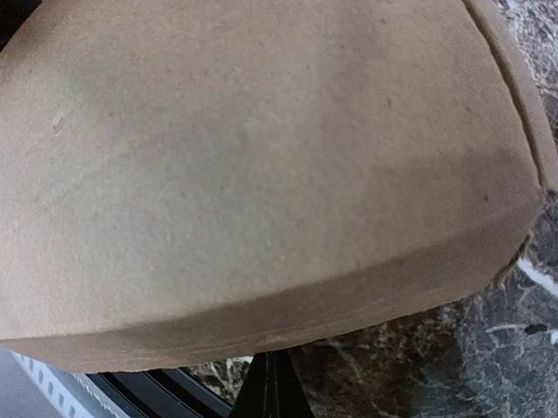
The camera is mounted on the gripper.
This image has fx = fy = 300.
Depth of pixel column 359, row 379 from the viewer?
9.1 centimetres.
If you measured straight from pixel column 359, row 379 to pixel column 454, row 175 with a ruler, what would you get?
7.7 centimetres.
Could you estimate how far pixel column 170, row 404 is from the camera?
11.2 centimetres.
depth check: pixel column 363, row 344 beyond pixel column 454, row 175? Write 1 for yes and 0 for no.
1
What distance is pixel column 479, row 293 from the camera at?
7.9 centimetres.
